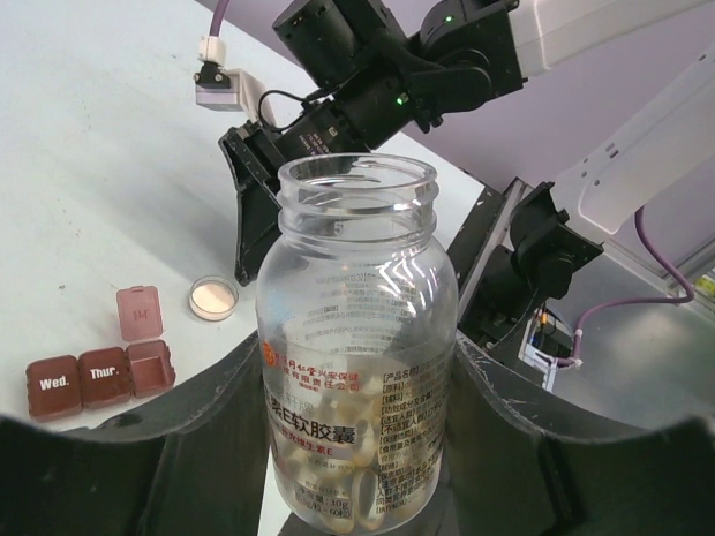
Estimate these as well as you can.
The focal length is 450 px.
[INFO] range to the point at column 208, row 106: 372 mm.
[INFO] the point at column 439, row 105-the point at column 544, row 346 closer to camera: The point at column 439, row 105.
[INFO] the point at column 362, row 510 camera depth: 117 mm.
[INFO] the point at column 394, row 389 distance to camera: 107 mm.
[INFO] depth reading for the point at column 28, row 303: 342 mm.
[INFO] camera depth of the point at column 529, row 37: 292 mm.
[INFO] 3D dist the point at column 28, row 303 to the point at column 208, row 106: 206 mm.
